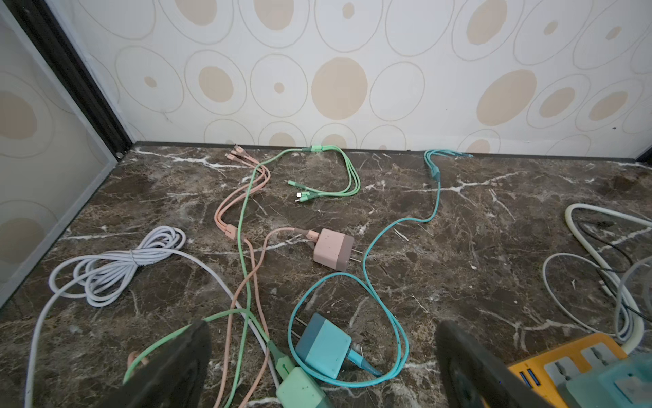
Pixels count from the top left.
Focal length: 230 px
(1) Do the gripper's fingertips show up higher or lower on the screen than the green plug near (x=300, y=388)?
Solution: In the camera image, the gripper's fingertips appear higher than the green plug near (x=300, y=388).
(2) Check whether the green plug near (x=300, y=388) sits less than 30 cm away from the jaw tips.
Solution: Yes
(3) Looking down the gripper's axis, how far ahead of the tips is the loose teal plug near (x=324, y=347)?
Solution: The approach-axis offset between the TCP and the loose teal plug near (x=324, y=347) is 80 mm.
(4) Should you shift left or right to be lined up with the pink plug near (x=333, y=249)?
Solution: Horizontally, the pink plug near (x=333, y=249) is offset from the gripper to the right.
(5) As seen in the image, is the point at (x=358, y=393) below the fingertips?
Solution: Yes.
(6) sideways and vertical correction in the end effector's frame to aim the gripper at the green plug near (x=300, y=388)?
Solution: Aligning the claw with the green plug near (x=300, y=388) in the gripper's own frame takes 18 mm left and 127 mm down.
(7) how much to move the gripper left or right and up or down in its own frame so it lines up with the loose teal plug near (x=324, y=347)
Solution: The in-plane displacement from the gripper axis to the loose teal plug near (x=324, y=347) amounts to 4 mm right and 130 mm down.
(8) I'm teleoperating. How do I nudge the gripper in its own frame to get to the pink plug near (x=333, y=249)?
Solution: Using the gripper's own axes, the move from the fingertips to the pink plug near (x=333, y=249) is 16 mm right, 92 mm down and 176 mm forward.
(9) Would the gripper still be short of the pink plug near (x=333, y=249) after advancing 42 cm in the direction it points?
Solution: No
